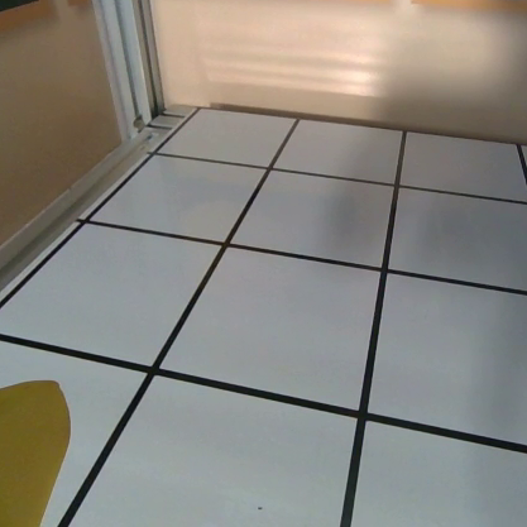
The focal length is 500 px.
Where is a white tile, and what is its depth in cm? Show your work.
Position in the image: (202, 456)
Endpoints: (113, 452), (349, 454)
Apparent size = √((349 - 113)² + (454 - 452)²) = 236 px
Actual size ≈ 9.7 cm
Distance = focal length × actual size / apparent size = 500 × 9.7 / 236 = 20.6 cm
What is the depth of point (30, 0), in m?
0.38
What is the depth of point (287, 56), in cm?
47.8
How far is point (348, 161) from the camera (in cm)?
40.9
